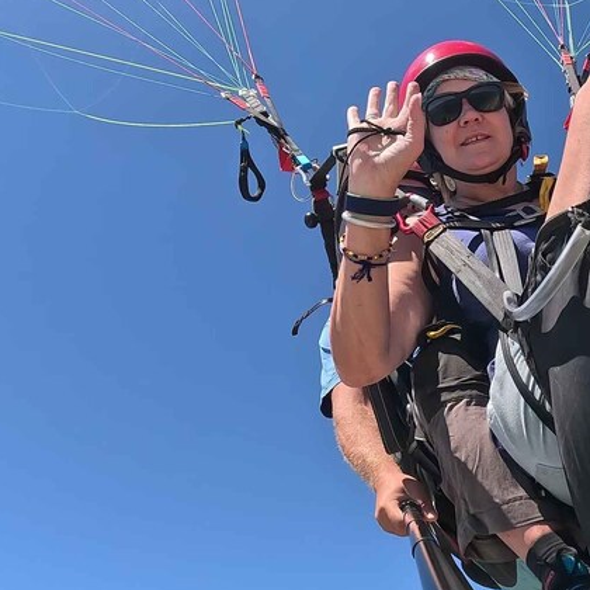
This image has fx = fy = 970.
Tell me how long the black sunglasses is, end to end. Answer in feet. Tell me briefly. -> Somewhere around 0.5 ft.
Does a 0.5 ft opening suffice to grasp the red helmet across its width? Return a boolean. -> false
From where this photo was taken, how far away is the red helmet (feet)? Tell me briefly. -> Close to 5.6 ft.
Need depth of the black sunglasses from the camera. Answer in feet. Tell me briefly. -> Somewhere near 5.3 ft.
